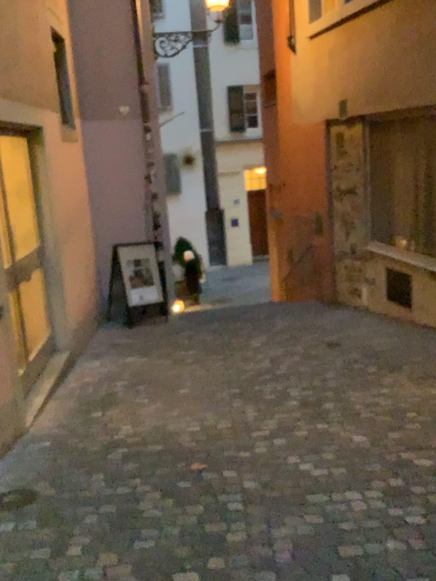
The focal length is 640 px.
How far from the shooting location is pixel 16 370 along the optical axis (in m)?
4.56

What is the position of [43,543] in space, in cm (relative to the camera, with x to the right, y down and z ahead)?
(-75, 109, 281)

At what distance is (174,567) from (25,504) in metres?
1.04

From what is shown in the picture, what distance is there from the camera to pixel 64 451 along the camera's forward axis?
13.0 feet

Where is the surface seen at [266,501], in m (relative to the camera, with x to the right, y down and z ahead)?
(0.23, 1.01, 3.08)

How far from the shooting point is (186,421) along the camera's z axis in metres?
4.41

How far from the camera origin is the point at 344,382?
502 centimetres

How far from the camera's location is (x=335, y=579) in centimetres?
240

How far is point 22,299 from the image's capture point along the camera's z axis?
4.88 meters

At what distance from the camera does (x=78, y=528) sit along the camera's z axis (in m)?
2.93

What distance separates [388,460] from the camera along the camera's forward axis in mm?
3476

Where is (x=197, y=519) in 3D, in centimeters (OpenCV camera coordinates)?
(-9, 104, 294)

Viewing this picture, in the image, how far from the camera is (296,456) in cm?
362
